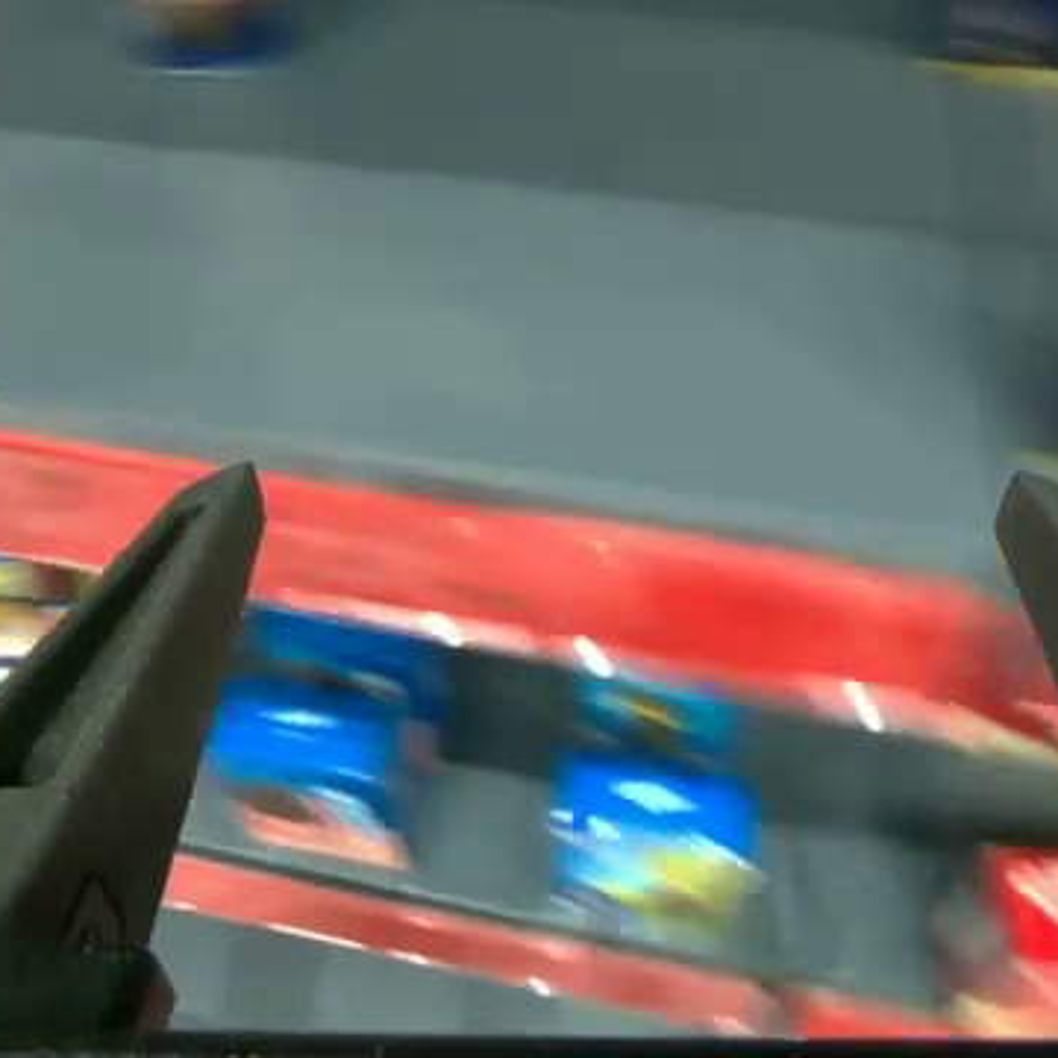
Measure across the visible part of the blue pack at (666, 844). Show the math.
True size ≈ 9.6 cm
Opposite edges: (553, 844), (753, 844)
Apparent size = 753 - 553 = 200 px
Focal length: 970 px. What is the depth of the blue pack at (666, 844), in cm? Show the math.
Depth = focal length * true size / apparent size = 970 * 9.6 / 200 = 46.6 cm
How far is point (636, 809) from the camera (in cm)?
45.4
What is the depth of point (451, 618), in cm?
25.5
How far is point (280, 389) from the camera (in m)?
0.263
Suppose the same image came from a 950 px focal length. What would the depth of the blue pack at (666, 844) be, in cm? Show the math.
Depth = focal length * true size / apparent size = 950 * 9.6 / 200 = 45.6 cm
